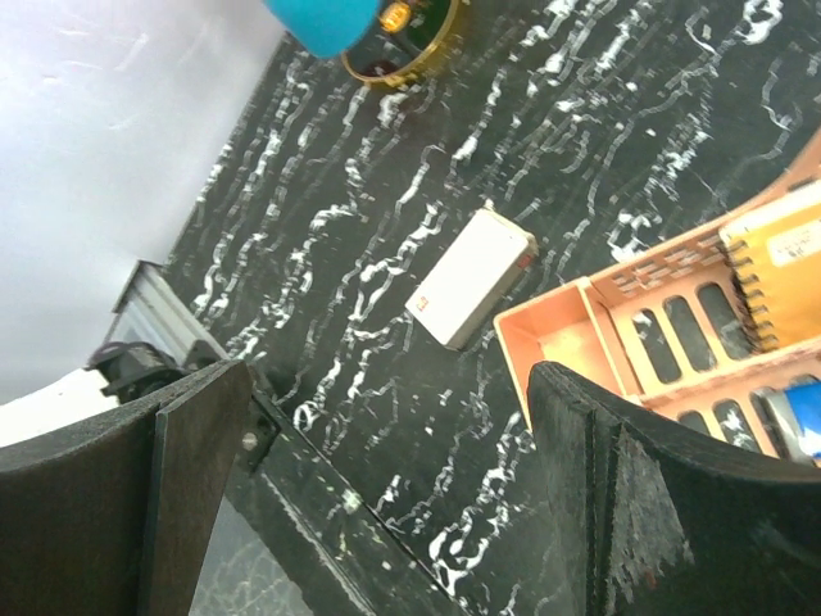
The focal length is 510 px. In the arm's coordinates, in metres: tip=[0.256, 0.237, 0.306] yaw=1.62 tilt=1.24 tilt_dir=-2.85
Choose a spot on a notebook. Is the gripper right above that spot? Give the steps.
Notebook: pixel (774, 243)
Where the gripper would land: (604, 422)
Gap right in the image ≈ 0.121 m
Gap up in the image ≈ 0.089 m
Image right, in the arm's axes = (cos(yaw), sin(yaw)) = (cos(1.62), sin(1.62)) = (-0.049, 0.999)
Image up, in the arm's axes = (-sin(yaw), cos(yaw)) = (-0.999, -0.049)
Move = gap right * image right + gap up * image up = 0.121 * (-0.049, 0.999) + 0.089 * (-0.999, -0.049) = (-0.095, 0.117) m
Goal = tip + move = (0.256, 0.237) + (-0.095, 0.117) = (0.161, 0.354) m
Length of the move = sqrt((-0.095)^2 + 0.117^2) = 0.151 m
Lined up (within 0.02 m)? 0.151 >= 0.02, so no
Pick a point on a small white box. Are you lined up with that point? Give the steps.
Small white box: pixel (491, 250)
Where the gripper would land: (604, 422)
Gap right in the image ≈ -0.066 m
Gap up in the image ≈ 0.141 m
Image right, in the arm's axes = (cos(yaw), sin(yaw)) = (cos(1.62), sin(1.62)) = (-0.049, 0.999)
Image up, in the arm's axes = (-sin(yaw), cos(yaw)) = (-0.999, -0.049)
Move = gap right * image right + gap up * image up = -0.066 * (-0.049, 0.999) + 0.141 * (-0.999, -0.049) = (-0.138, -0.073) m
Goal = tip + move = (0.256, 0.237) + (-0.138, -0.073) = (0.118, 0.164) m
Length of the move = sqrt((-0.138)^2 + (-0.073)^2) = 0.156 m
Lined up (within 0.02 m)? 0.156 >= 0.02, so no
